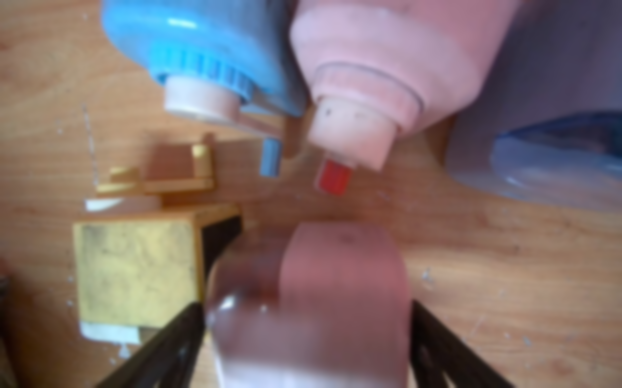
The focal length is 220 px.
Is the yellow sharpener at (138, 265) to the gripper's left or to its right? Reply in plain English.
That's left.
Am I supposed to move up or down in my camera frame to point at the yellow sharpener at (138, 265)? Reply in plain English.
Shift up, then it points at the yellow sharpener at (138, 265).
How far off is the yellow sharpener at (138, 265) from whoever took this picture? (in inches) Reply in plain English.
Roughly 3.9 inches from the viewpoint.
